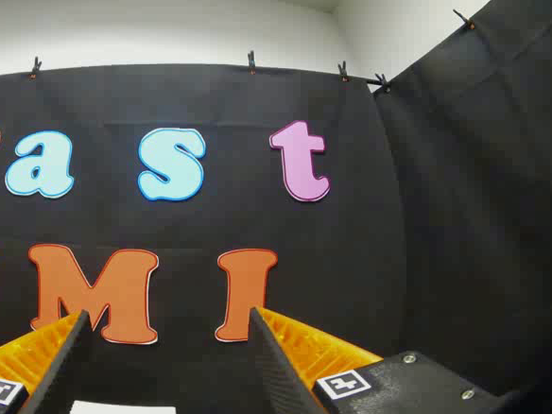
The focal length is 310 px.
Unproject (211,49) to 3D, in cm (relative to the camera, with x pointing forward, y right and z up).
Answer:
(154.2, -30.5, 103.2)

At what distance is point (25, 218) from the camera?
2.009 feet

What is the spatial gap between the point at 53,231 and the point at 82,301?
0.741 feet

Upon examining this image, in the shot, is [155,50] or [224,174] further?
[155,50]

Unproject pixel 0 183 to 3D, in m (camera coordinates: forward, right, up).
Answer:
(0.608, -0.752, 0.064)

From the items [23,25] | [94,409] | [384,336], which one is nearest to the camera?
[94,409]

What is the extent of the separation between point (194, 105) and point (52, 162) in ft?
1.489

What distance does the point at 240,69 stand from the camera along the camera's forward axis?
92.9 cm

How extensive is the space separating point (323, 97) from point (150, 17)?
132.1 cm

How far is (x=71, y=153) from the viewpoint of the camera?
689 mm

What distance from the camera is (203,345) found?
2.275 ft

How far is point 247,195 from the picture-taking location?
0.807 m

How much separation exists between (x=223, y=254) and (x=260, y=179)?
0.249 meters

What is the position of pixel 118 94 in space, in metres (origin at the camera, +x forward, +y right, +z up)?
(0.774, -0.446, 0.386)

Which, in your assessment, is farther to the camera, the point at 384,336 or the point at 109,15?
the point at 109,15

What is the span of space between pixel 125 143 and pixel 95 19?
135.6 cm

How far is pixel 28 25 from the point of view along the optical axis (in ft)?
3.592

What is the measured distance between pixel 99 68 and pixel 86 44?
81.4cm

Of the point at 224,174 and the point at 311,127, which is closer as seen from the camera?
the point at 224,174

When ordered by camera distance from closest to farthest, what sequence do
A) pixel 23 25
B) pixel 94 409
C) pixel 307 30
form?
pixel 94 409 → pixel 23 25 → pixel 307 30

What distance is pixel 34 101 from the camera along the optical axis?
689mm

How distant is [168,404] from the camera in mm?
632

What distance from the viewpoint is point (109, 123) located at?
29.22 inches
